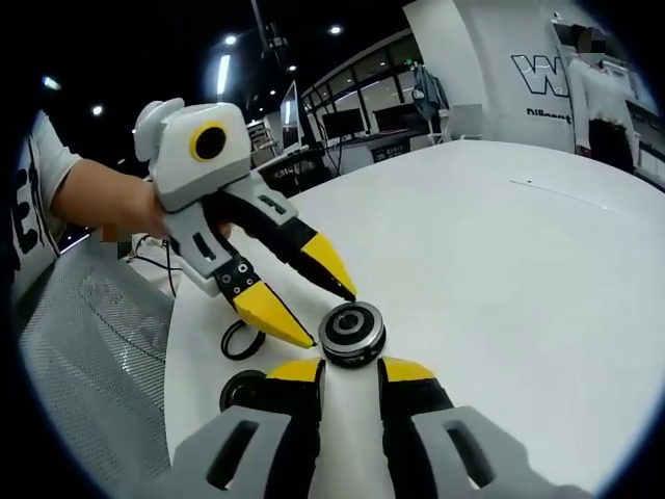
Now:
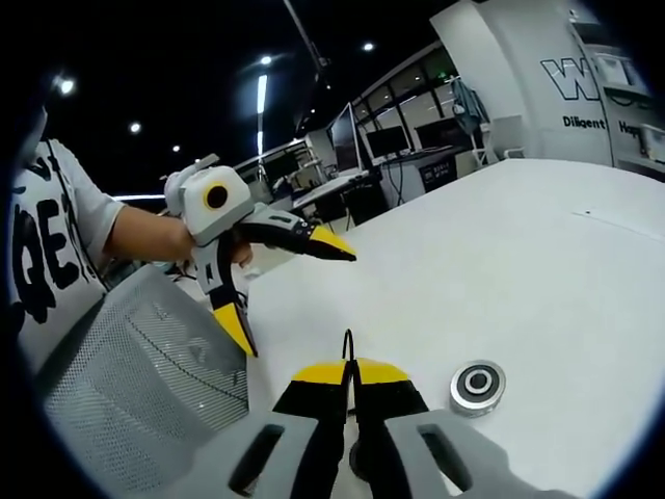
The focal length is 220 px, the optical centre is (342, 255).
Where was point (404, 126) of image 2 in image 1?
[363, 109]
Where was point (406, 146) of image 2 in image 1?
[362, 128]
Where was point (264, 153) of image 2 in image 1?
hidden
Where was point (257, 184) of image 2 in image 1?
hidden
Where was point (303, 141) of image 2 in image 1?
[262, 123]
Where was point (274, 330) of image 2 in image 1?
[198, 290]
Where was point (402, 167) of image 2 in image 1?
[355, 149]
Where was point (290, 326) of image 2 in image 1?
hidden
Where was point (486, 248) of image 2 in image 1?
[406, 209]
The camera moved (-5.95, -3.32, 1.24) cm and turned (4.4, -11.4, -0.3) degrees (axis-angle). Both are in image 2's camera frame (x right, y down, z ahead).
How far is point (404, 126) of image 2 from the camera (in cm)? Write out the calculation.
Same point in image 1: (363, 109)
Lens distortion: too large to triangulate
Depth ~ 338.2 cm
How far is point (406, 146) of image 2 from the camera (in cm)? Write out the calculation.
Same point in image 1: (362, 128)
Lens distortion: too large to triangulate
Depth ~ 239.7 cm
